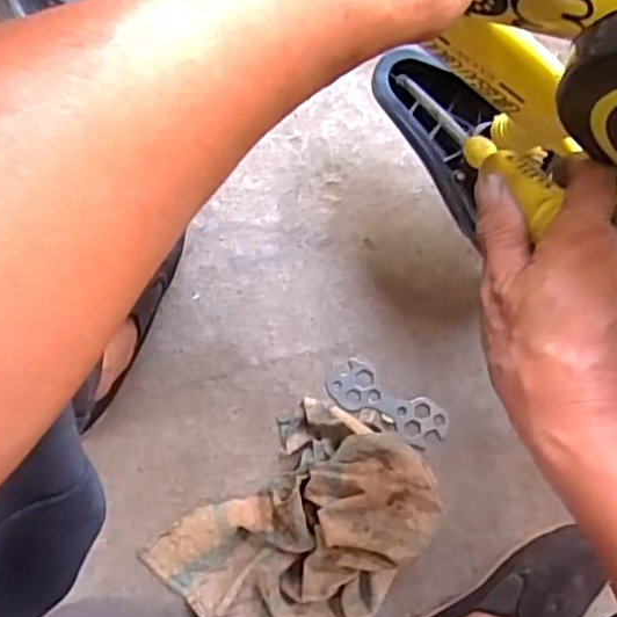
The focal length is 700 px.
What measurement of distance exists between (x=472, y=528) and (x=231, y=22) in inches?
24.37

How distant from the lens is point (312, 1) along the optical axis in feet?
0.600

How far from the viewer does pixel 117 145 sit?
143 mm

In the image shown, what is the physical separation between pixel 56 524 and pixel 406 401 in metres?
0.460

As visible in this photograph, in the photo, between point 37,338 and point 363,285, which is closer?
point 37,338

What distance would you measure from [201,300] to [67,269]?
1.641ft

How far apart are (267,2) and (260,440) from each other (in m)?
0.520

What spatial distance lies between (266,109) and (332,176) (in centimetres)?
45.5

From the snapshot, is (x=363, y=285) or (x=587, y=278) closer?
(x=587, y=278)

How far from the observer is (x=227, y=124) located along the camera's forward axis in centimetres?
17.2

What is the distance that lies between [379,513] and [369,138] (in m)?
0.329

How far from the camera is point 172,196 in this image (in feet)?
0.534

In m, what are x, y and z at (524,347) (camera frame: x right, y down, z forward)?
(0.093, 0.017, 0.303)

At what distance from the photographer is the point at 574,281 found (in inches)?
11.73

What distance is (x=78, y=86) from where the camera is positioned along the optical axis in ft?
0.456

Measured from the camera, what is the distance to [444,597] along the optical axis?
2.267ft

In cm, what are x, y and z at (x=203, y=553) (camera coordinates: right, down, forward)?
(-9.7, 22.7, 65.2)

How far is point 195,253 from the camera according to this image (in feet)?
2.053

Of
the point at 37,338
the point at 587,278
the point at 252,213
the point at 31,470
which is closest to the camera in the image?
the point at 37,338

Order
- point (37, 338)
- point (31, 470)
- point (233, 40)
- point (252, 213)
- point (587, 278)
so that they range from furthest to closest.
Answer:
point (252, 213) → point (587, 278) → point (31, 470) → point (233, 40) → point (37, 338)

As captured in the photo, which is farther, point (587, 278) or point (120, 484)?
point (120, 484)

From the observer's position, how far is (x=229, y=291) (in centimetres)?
63.5

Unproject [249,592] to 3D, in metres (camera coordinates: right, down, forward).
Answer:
(-0.055, 0.266, 0.660)
